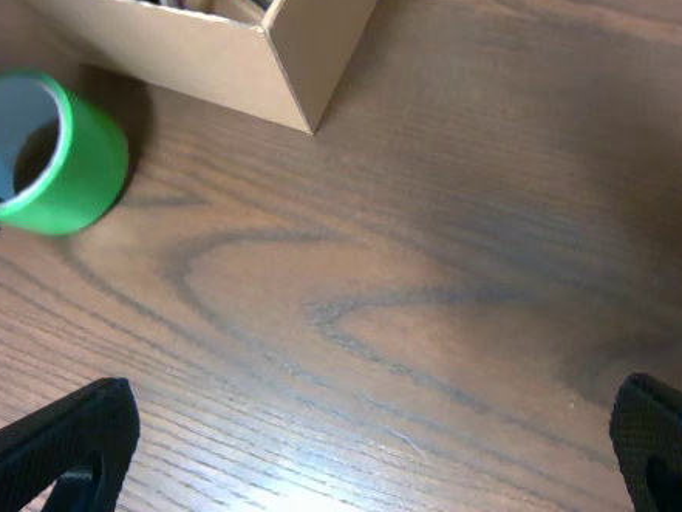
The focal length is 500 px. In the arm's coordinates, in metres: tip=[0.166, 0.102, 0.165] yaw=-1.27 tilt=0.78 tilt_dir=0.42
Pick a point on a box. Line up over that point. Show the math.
Box: at (260, 68)
Spot straight below the gripper: (409, 412)
Error right in the image: about -0.072 m
Error up in the image: about 0.168 m
Image right, in the arm's axes = (cos(yaw), sin(yaw)) = (cos(-1.27), sin(-1.27)) = (0.296, -0.955)
Image up, in the arm's axes = (-sin(yaw), cos(yaw)) = (0.955, 0.296)
Move = error right * image right + error up * image up = -0.072 * (0.296, -0.955) + 0.168 * (0.955, 0.296) = (0.139, 0.118) m
Goal = tip + move = (0.166, 0.102) + (0.139, 0.118) = (0.305, 0.220) m
Length of the move = sqrt(0.139^2 + 0.118^2) = 0.182 m
Already lined up (within 0.02 m)? 0.182 >= 0.02, so no
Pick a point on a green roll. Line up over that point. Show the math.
Green roll: at (40, 147)
Spot straight below the gripper: (409, 412)
Error right in the image: about -0.233 m
Error up in the image: about 0.157 m
Image right, in the arm's axes = (cos(yaw), sin(yaw)) = (cos(-1.27), sin(-1.27)) = (0.296, -0.955)
Image up, in the arm's axes = (-sin(yaw), cos(yaw)) = (0.955, 0.296)
Move = error right * image right + error up * image up = -0.233 * (0.296, -0.955) + 0.157 * (0.955, 0.296) = (0.081, 0.269) m
Goal = tip + move = (0.166, 0.102) + (0.081, 0.269) = (0.247, 0.371) m
Length of the move = sqrt(0.081^2 + 0.269^2) = 0.281 m
Already lined up (within 0.02 m)? 0.281 >= 0.02, so no
